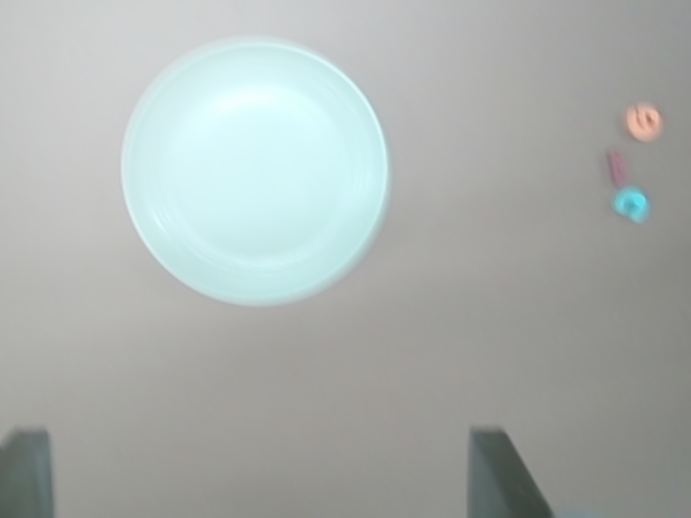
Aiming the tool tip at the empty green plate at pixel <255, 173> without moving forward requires 3.1cm left and 3.1cm up.
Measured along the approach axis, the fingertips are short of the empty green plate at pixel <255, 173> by 38.9cm.
